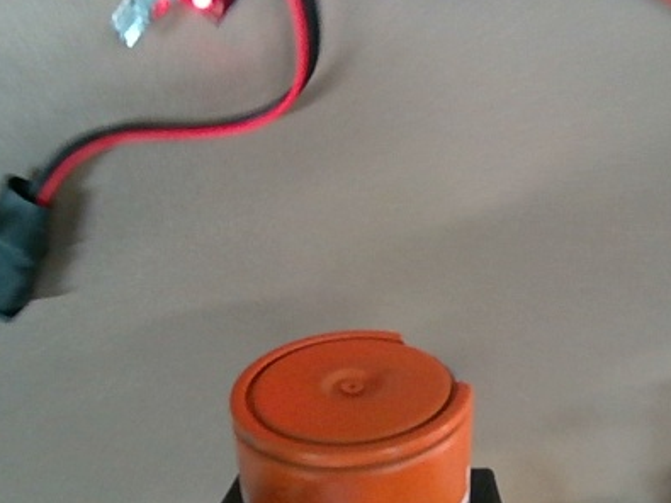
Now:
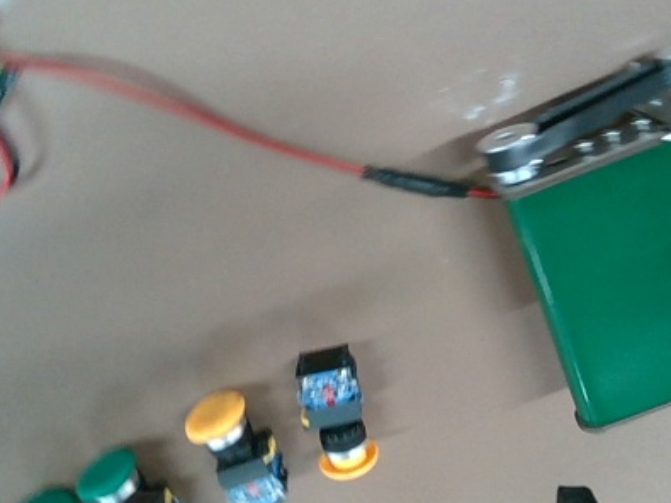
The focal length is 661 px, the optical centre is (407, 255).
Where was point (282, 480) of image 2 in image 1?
out of view
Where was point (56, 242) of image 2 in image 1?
[333, 230]
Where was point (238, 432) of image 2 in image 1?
out of view
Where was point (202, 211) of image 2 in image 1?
[620, 192]
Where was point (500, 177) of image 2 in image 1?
out of view
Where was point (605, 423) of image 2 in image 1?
out of view
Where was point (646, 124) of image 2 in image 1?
out of view
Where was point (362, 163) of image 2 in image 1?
out of view
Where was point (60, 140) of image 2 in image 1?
[393, 21]
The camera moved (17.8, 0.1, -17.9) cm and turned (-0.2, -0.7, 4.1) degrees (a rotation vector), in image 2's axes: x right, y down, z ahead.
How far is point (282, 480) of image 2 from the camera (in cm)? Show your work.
Same point in image 1: out of view, so can't triangulate
Depth ~ 43.0 cm
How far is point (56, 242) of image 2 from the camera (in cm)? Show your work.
Same point in image 1: (333, 230)
Lens distortion: small
Without the rotation = (333, 230) rotated by (0.2, 0.7, -4.1) degrees = (339, 233)
Disparity in x = 339 - 56 = 283 px
Pixels from centre = 339 - 407 = -68 px
Depth = (focal length * move right - pixels from centre * move ahead) / disparity = (661 * 17.8 - (-68) * (-17.9)) / 283 = (11765.8 - 1217.2) / 283 = 10548.6 / 283 = 37.3 cm
